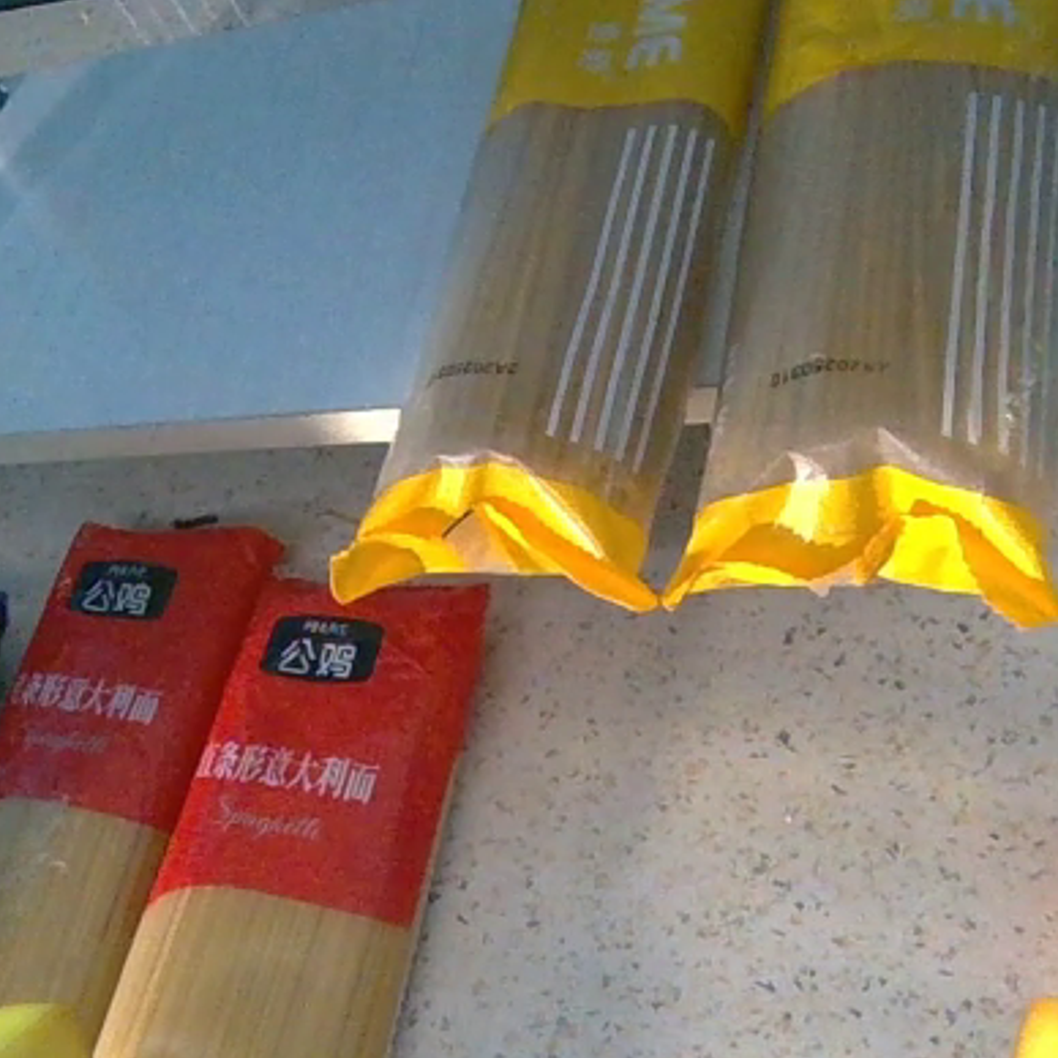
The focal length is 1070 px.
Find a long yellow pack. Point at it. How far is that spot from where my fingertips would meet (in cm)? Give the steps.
Where the fingertips would meet: pixel (549, 1056), depth ≈ 9.3 cm
Long yellow pack: pixel (884, 443), depth ≈ 21.8 cm
Ahead = object depth − fingertip depth = 21.8 − 9.3 = 12.5 cm
Right of the fingertips ≈ 7.0 cm
Down from the fingertips ≈ -7.9 cm
Distance = √(ahead² + right² + down²) = √(12.5² + 7.0² + (-7.9)²) = 16.4 cm
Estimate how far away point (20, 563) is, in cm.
41.9
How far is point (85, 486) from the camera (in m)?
0.429
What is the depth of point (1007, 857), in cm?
26.9
